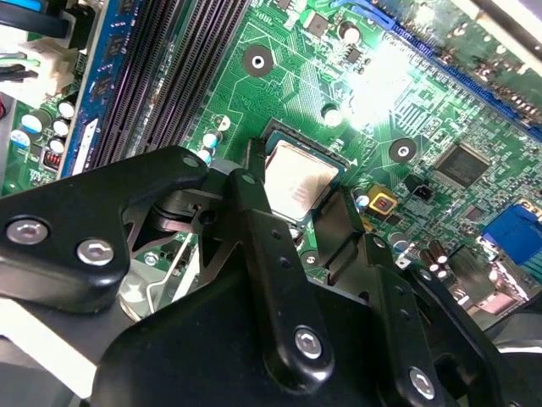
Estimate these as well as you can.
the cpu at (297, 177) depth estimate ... 0.151 m
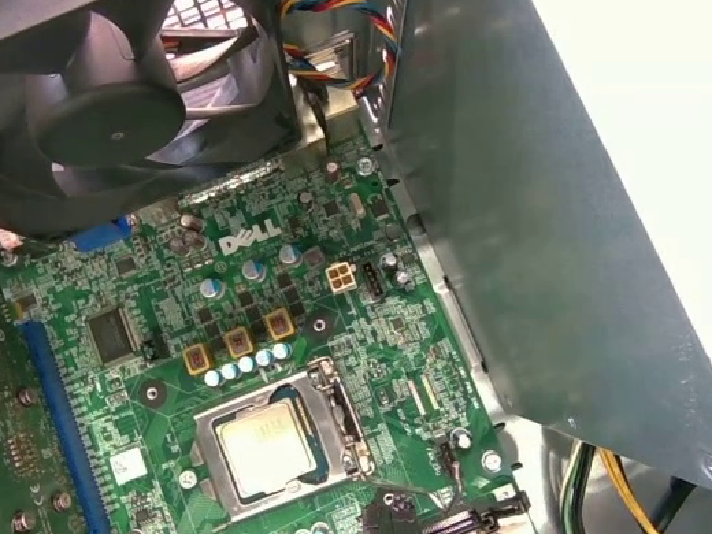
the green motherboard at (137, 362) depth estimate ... 0.219 m
